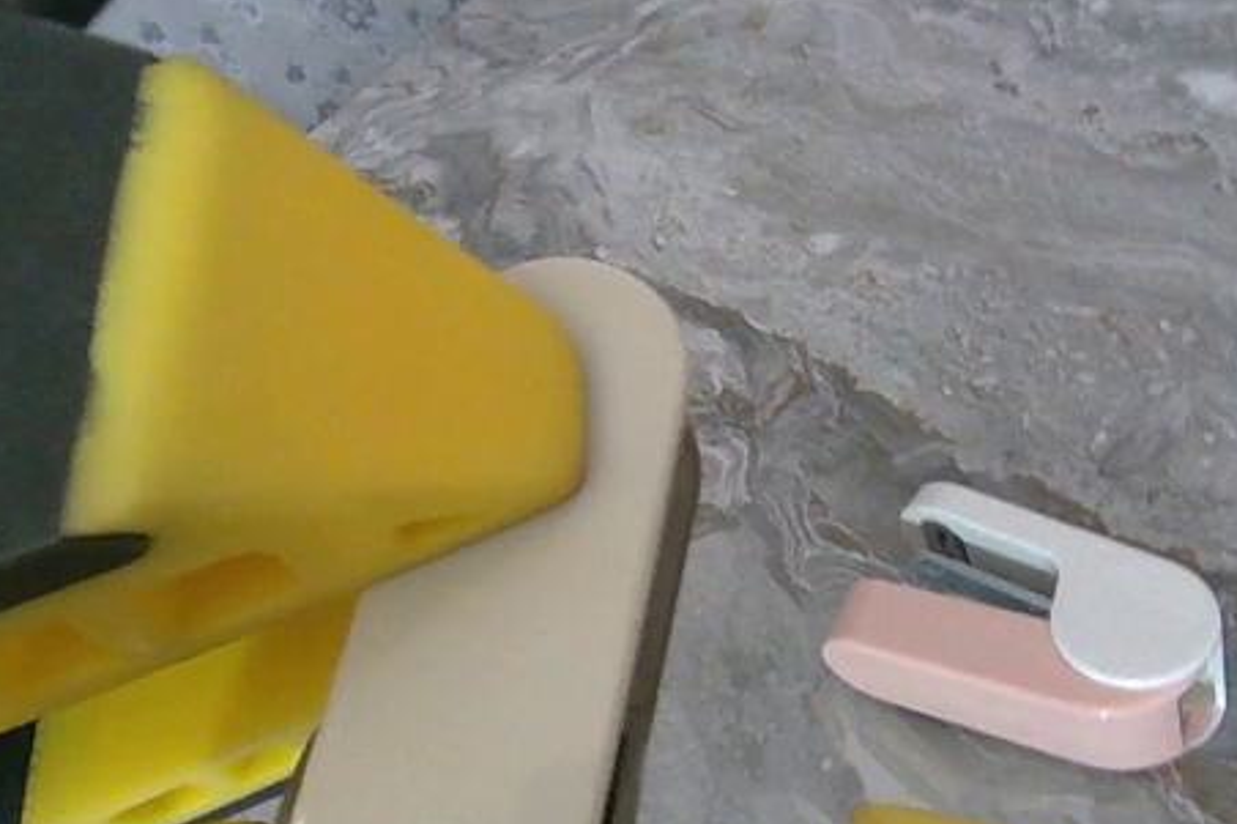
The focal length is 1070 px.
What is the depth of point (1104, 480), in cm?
23.0
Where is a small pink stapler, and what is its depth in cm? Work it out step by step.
Pixel: (1044, 636)
Edges: (1003, 737), (1076, 530)
Span in the image = √((1076 − 1003)² + (737 − 530)²) = 219 px
Actual span ≈ 4.0 cm
Depth = focal length × actual span / span in the image = 1070 × 4.0 / 219 = 19.5 cm
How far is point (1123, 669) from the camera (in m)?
0.175
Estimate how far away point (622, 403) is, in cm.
8.6
